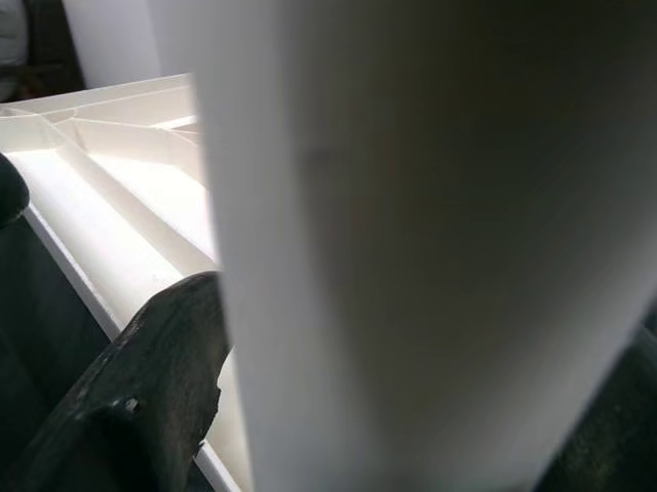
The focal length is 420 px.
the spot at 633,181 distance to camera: 75 mm
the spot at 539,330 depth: 79 mm
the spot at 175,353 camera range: 65 mm
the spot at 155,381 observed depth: 61 mm
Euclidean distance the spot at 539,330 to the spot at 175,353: 66 mm
